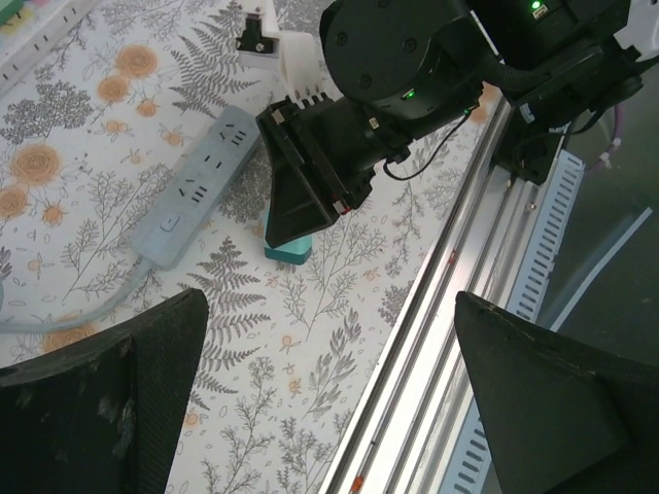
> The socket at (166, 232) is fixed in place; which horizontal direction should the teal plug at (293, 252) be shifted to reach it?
left
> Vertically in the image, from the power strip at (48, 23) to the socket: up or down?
down
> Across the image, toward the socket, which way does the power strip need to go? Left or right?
right
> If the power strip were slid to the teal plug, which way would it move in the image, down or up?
down
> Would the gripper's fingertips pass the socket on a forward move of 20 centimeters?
yes
